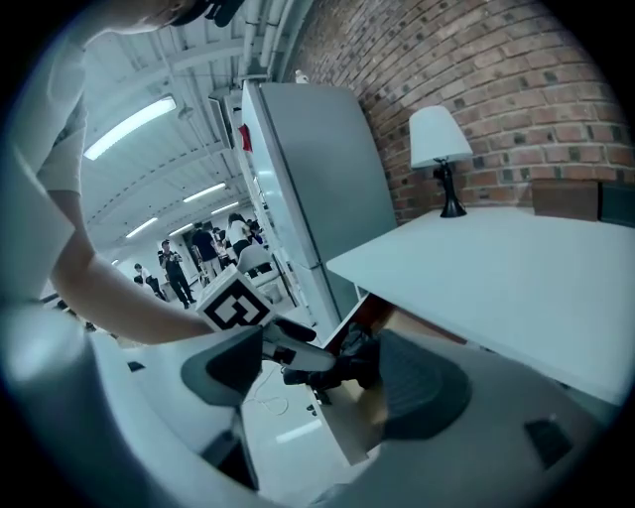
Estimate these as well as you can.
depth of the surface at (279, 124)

452 millimeters

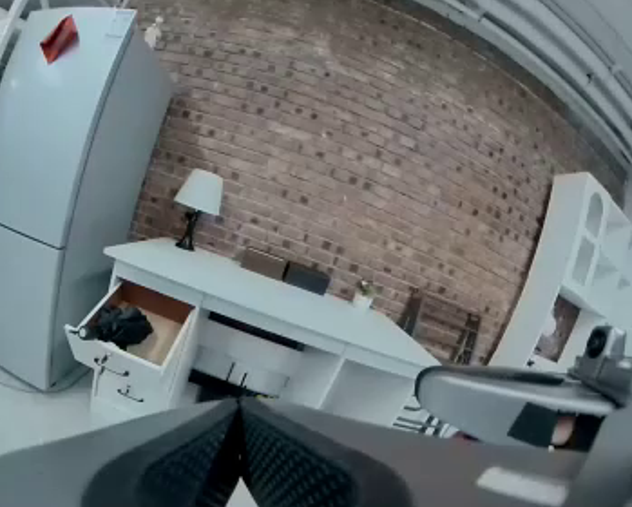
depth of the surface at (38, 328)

648 millimeters

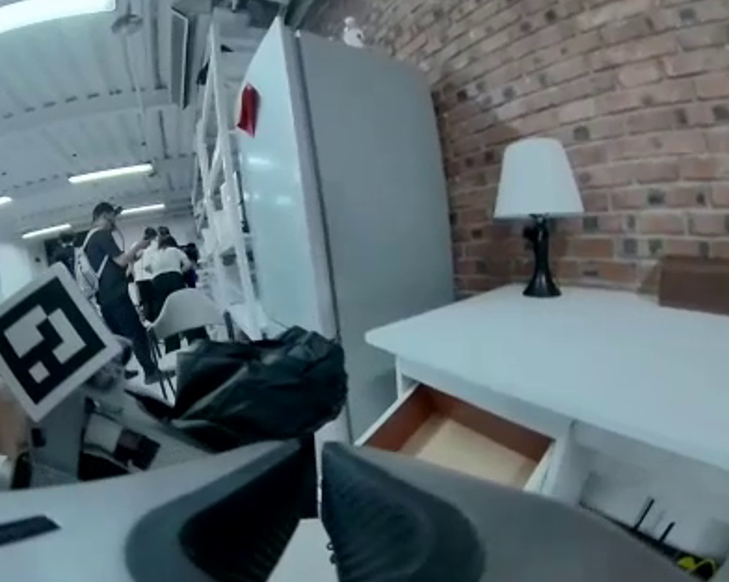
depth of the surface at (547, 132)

688 millimeters

